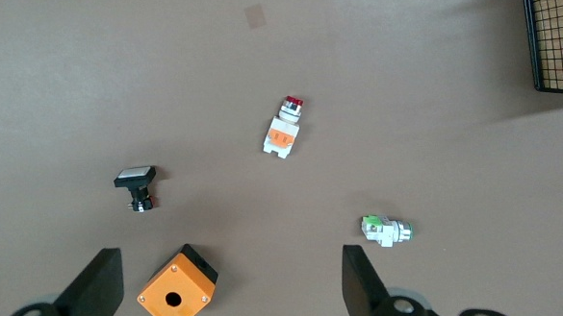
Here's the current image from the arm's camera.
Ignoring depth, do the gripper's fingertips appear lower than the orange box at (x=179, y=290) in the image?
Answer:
No.
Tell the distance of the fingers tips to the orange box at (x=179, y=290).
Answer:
Around 0.381 metres, I'd say.
